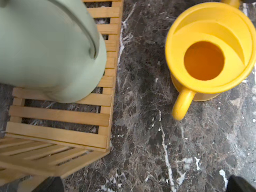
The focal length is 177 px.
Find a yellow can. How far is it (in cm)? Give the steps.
Pixel: (210, 51)
Edges: (186, 10), (240, 82)
Apparent size = √((240 - 186)² + (82 - 10)²) = 90 px
Actual size ≈ 8.8 cm
Distance from the camera = focal length · actual size / apparent size = 177 · 8.8 / 90 = 17.3 cm
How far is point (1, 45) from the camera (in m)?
0.157
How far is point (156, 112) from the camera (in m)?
0.308
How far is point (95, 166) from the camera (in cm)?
31.6
